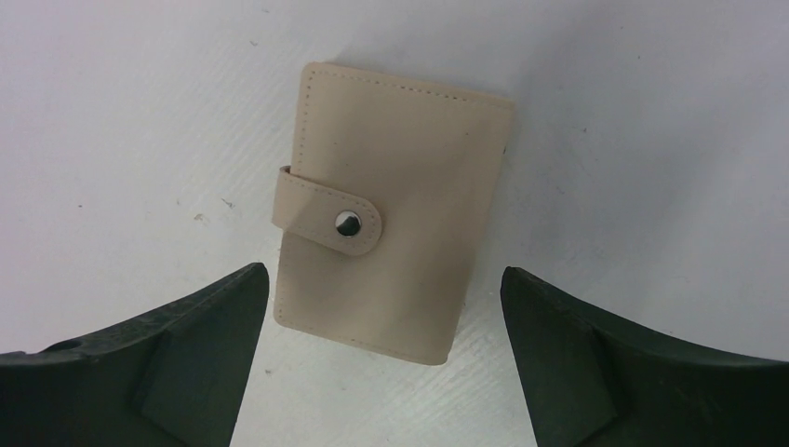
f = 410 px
how far ahead of the gripper tips is the tan card holder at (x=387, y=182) along its axis
Roughly is fine. -> 2 centimeters
